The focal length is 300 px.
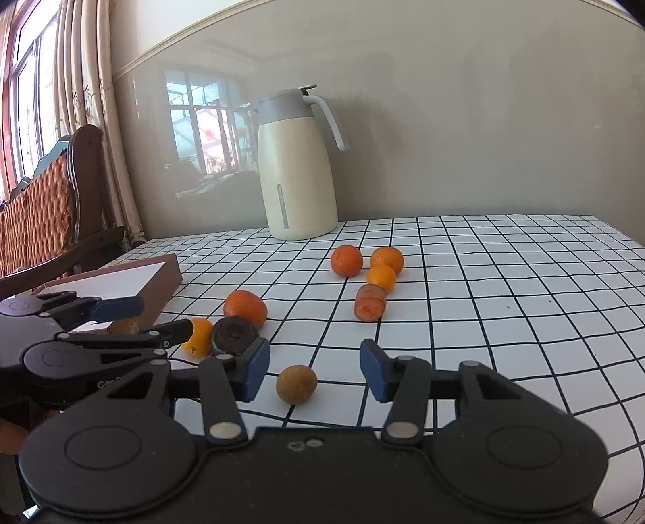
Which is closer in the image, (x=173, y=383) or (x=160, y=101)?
(x=173, y=383)

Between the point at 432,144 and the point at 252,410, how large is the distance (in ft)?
1.79

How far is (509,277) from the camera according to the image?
0.953 feet

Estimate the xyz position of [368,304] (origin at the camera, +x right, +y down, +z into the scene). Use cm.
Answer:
(4.6, 2.7, 25.9)

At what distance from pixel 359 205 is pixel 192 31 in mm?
621

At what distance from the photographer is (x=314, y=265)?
0.41 m

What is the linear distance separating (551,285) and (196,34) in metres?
0.87

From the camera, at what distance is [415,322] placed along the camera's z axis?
0.26 m

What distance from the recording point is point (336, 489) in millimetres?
42

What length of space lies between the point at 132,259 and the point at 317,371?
1.932 feet

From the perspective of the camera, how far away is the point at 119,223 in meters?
0.76

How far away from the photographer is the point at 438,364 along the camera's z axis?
0.657ft

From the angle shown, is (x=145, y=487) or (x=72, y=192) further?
(x=72, y=192)

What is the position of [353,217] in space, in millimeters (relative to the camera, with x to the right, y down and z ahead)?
(78, -116, 622)

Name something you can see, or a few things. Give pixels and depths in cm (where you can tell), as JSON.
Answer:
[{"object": "cut carrot", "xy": [370, 307], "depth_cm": 26.0}, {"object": "small brown-green fruit", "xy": [296, 385], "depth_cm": 18.2}, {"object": "wooden chair", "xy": [48, 210]}]

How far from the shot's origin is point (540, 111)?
40.9 centimetres

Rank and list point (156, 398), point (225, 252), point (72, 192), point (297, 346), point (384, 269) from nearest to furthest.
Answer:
point (156, 398)
point (297, 346)
point (384, 269)
point (225, 252)
point (72, 192)

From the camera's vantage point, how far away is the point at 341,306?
0.30m
